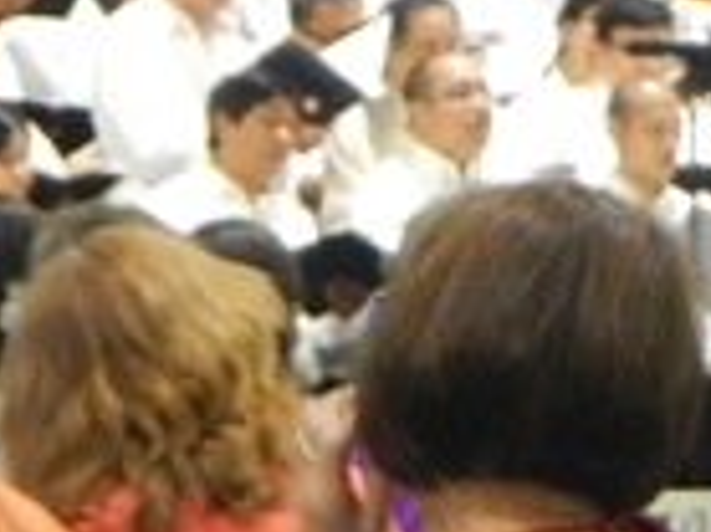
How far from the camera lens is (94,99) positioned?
757 inches

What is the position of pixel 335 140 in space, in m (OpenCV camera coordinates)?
(-0.04, -0.25, 19.38)

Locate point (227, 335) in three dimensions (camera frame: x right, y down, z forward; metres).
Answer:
(-0.11, 0.06, 8.37)

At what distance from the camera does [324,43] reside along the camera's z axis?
19.9 metres

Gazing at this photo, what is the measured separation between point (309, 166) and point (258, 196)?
1.16 metres

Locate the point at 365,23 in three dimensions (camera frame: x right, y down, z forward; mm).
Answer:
(22, -513, 20360)

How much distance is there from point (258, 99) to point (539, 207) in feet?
41.3

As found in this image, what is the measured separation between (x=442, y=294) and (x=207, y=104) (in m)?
13.1

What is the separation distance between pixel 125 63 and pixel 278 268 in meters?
6.61

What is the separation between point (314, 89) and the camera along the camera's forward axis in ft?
60.1

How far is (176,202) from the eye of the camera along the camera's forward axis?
18.2 m

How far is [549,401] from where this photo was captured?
552cm

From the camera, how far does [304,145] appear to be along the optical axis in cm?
1855

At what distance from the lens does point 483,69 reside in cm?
2072

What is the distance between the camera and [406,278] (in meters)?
5.61

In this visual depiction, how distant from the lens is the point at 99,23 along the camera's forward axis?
19.5 meters

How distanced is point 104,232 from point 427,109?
35.6ft

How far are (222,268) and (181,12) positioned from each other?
11.0 metres
